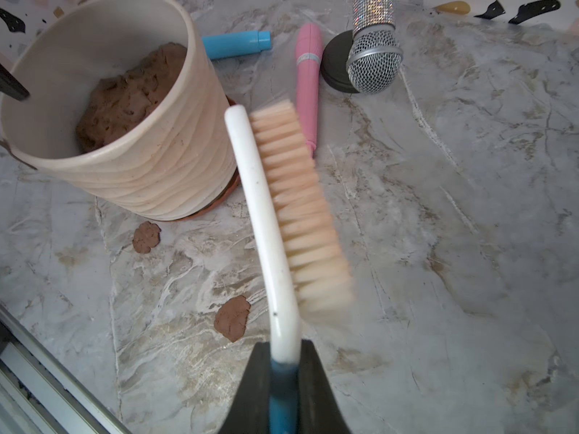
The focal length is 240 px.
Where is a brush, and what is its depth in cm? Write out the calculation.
Pixel: (305, 268)
Edge pixels: (262, 269), (344, 258)
Span in pixels = sqrt((344 - 262)^2 + (269 - 258)^2) = 83 px
Actual span ≈ 3.1 cm
Distance from the camera = focal length * actual span / span in pixels = 240 * 3.1 / 83 = 9.0 cm
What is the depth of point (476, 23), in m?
0.392
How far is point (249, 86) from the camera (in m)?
0.420
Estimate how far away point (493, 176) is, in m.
0.311
